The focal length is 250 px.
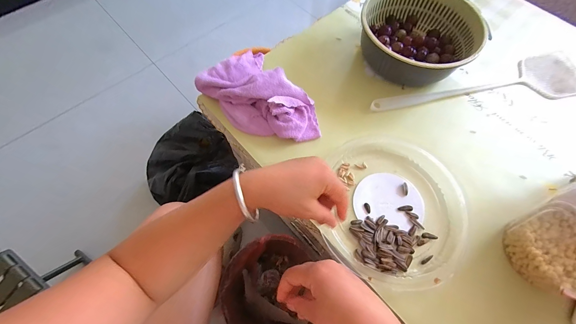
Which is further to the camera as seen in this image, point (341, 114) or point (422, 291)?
point (341, 114)

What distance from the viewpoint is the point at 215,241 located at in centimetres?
30.6

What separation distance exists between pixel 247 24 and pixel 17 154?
4.093 ft

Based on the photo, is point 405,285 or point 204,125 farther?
point 204,125

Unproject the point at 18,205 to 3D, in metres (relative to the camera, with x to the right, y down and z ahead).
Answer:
(-1.156, 0.186, 1.060)

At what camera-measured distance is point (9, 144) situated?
91.9 centimetres

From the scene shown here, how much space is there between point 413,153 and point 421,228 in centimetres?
12.7

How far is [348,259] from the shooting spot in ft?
1.16

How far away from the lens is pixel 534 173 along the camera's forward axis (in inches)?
16.45

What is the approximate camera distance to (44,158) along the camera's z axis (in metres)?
1.05

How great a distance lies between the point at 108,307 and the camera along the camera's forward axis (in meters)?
0.24

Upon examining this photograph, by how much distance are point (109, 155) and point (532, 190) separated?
1553 mm

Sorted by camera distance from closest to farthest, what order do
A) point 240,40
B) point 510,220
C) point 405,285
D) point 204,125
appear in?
point 405,285 < point 510,220 < point 204,125 < point 240,40

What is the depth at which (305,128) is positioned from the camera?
16.97 inches

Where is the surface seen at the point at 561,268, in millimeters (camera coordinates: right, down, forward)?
(342, 134, 309)

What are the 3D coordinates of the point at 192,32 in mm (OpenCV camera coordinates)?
(-562, -766, 1457)

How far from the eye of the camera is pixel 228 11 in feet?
4.75

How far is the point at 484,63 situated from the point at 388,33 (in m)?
0.22

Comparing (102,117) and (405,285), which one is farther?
(102,117)

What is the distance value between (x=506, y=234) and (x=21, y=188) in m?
1.60

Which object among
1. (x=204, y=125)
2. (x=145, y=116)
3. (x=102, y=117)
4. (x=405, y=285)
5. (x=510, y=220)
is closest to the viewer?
(x=405, y=285)

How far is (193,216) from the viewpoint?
29.3 cm

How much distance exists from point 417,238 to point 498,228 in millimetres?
130
